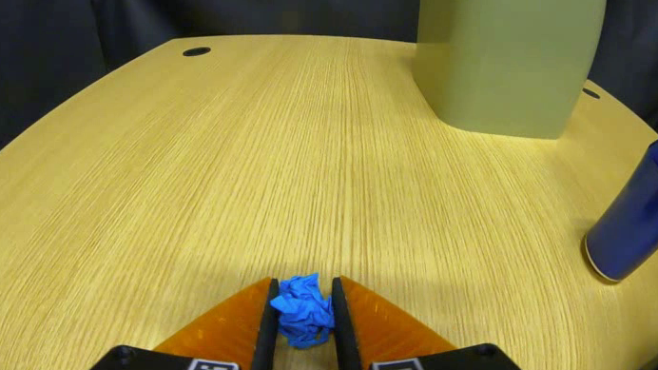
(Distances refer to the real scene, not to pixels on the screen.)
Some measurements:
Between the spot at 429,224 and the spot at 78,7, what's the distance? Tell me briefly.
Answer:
Somewhere around 87.6 cm.
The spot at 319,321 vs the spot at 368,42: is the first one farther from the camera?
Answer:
No
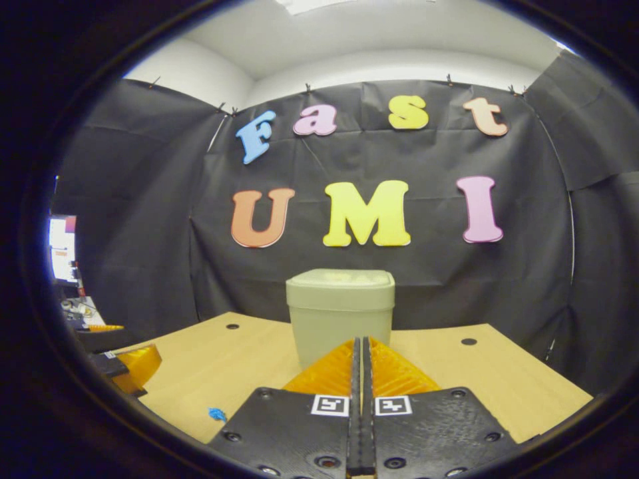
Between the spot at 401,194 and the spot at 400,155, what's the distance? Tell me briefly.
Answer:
Somewhere around 20.9 cm.
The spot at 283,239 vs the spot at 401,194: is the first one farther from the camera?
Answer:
Yes
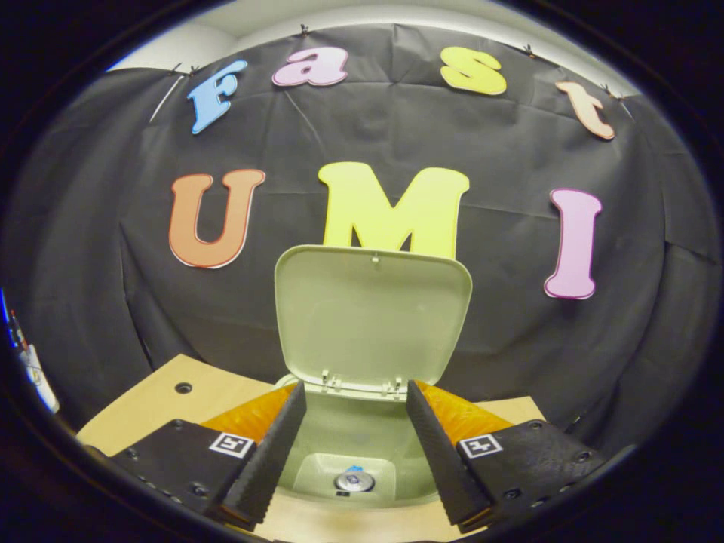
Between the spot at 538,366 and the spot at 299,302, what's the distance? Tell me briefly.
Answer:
Somewhere around 66.7 cm.
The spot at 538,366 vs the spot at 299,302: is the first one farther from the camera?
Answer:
Yes
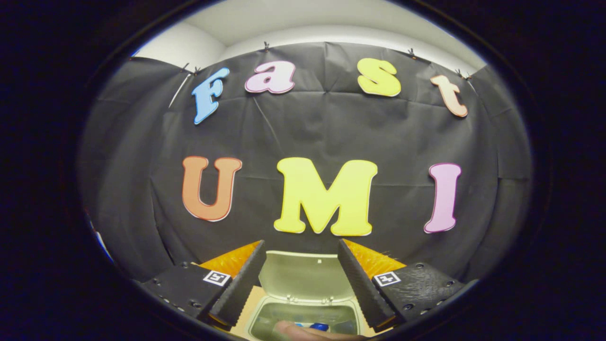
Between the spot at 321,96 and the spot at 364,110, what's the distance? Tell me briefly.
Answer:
Somewhere around 17.0 cm.
